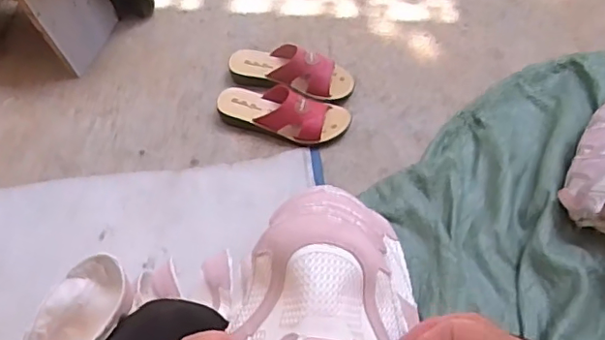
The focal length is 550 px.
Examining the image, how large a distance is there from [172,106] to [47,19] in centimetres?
26.4

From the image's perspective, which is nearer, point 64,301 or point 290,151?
point 64,301

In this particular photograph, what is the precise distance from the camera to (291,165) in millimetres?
927

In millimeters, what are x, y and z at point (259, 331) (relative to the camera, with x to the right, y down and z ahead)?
(-27, 101, 344)

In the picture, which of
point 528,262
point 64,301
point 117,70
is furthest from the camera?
point 117,70

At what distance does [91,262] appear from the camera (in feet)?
1.470

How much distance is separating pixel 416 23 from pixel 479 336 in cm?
95.1

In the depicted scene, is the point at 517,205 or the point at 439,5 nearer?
the point at 517,205

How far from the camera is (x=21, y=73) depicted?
1.063 metres

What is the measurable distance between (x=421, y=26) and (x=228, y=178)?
52.3 centimetres

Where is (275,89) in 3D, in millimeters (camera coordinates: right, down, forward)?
(-48, -139, 954)

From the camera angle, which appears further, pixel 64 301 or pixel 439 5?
pixel 439 5

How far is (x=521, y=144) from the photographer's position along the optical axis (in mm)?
964

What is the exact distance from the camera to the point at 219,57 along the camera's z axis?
3.531 ft

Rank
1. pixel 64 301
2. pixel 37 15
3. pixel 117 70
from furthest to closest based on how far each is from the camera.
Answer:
pixel 117 70 → pixel 37 15 → pixel 64 301

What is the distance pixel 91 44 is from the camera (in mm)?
1067

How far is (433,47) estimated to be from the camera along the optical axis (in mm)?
1098

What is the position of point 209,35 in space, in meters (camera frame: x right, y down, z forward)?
(-0.190, -0.275, 1.112)

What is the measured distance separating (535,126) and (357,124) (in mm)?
307

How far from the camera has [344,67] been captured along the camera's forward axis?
42.25 inches

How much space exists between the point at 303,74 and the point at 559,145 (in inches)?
17.26

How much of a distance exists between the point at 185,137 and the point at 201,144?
0.035 meters

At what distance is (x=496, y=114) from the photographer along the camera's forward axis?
97.8 centimetres
